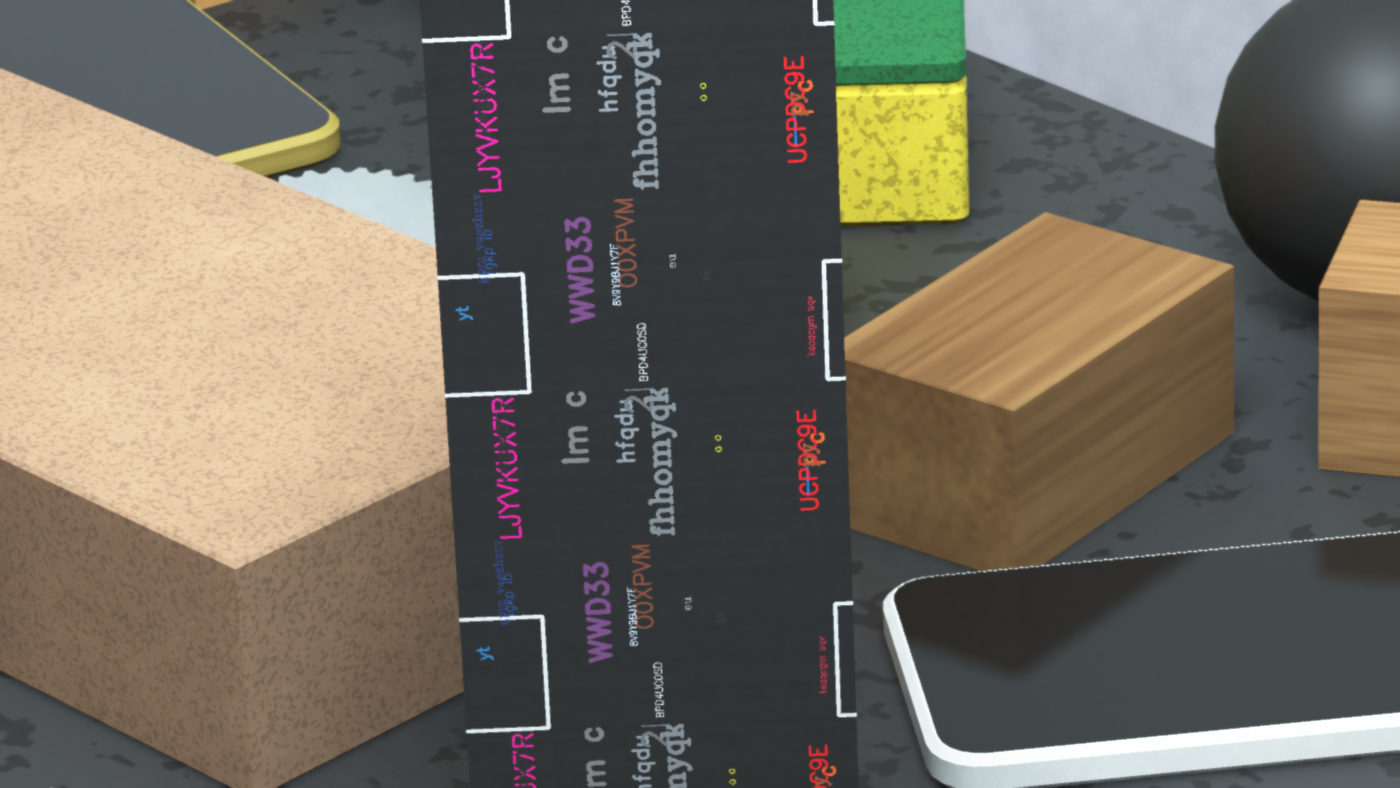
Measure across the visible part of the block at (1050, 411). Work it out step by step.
Real size ~ 5.9 cm
Opposite edges: (960, 266), (1114, 514)
Apparent size = sqrt((1114 - 960)**2 + (514 - 266)**2) = 292 px
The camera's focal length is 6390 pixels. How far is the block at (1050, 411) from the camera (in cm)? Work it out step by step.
Distance = focal length * real size / apparent size = 6390 * 5.9 / 292 = 129.1 cm
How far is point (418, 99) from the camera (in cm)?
144.0
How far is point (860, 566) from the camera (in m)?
1.234
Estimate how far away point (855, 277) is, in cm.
134.8
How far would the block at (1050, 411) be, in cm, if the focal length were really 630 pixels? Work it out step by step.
Distance = focal length * real size / apparent size = 630 * 5.9 / 292 = 12.7 cm
